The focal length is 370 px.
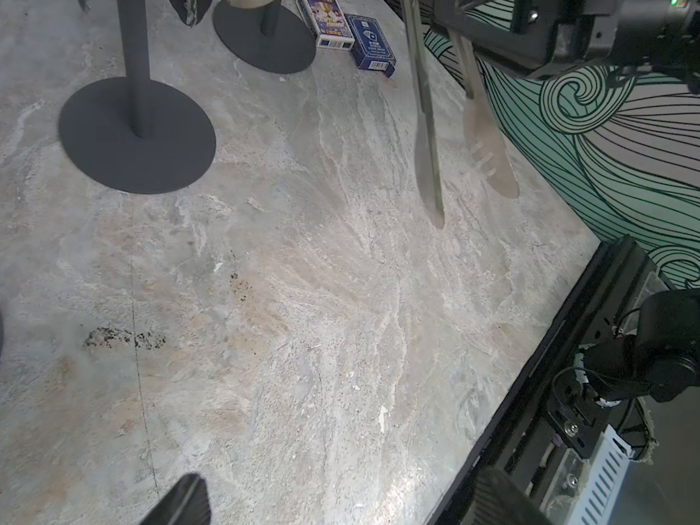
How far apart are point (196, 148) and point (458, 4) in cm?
28.1

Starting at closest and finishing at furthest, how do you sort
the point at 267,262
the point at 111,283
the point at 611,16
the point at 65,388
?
the point at 611,16
the point at 65,388
the point at 111,283
the point at 267,262

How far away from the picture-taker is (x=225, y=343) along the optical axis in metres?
0.326

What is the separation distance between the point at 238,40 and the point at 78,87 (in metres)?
0.207

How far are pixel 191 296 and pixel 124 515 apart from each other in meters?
0.157

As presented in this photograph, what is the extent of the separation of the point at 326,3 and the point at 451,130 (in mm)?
269

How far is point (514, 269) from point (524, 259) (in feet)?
0.103

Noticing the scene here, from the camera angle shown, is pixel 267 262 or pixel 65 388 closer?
pixel 65 388

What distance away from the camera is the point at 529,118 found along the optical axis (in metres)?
0.692

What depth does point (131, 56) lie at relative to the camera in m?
0.319

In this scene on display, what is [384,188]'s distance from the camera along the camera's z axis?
1.593 feet

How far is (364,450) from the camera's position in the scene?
334 mm

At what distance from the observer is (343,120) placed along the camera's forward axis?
1.676ft

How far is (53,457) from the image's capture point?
0.249 metres

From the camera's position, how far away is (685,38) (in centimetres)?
23.4

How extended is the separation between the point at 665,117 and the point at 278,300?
62.2 centimetres

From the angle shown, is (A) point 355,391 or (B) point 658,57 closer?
(B) point 658,57

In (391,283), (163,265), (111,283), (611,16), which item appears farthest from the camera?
(391,283)

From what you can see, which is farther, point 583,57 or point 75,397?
point 75,397

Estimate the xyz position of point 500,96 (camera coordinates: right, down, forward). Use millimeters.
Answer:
(279, -288, 706)

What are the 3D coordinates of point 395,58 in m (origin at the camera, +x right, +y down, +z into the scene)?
(0.075, -0.315, 0.627)

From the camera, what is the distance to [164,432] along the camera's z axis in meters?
0.280

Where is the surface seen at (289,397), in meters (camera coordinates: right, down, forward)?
(-0.054, 0.112, 0.328)
